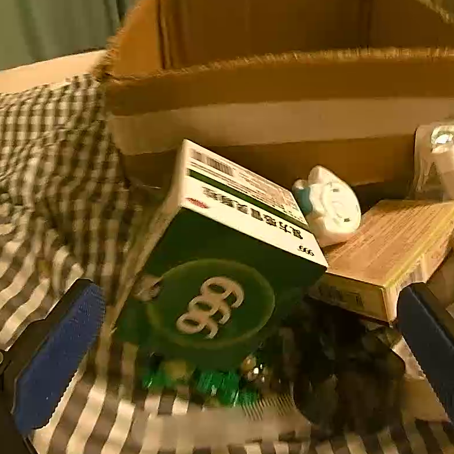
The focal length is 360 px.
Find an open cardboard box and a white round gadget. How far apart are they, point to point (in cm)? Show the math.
Open cardboard box: at (292, 86), depth ≈ 18.9 cm
White round gadget: at (330, 205), depth ≈ 21.3 cm
Difference in the image plane ≈ 7.1 cm
Depth difference = 21.3 − 18.9 = 2.4 cm
Total distance = √(difference in the image plane² + depth difference²) = √(7.1² + 2.4²) = 7.5 cm
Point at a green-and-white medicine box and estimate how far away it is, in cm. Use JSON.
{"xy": [229, 248], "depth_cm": 13.5}
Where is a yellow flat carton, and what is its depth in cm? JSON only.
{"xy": [390, 255], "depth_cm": 19.8}
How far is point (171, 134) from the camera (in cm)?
19.8
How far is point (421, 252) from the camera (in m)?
0.187
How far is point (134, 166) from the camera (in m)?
0.211
